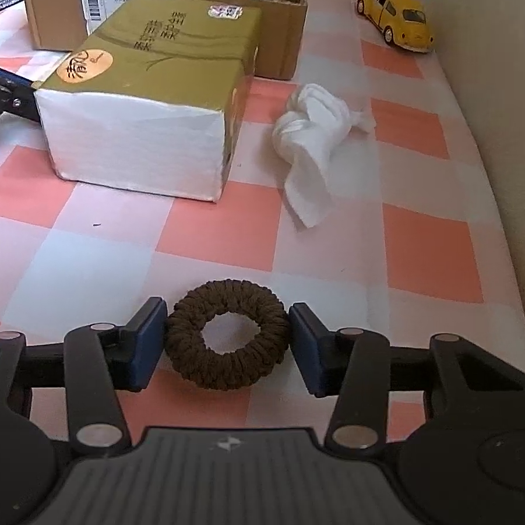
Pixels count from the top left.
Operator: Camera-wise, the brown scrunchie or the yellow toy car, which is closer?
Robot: The brown scrunchie
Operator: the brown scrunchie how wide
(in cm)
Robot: 3.8 centimetres
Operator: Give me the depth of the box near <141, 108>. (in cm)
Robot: 18.8 centimetres
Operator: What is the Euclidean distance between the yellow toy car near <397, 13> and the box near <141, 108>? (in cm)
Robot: 31.0 centimetres
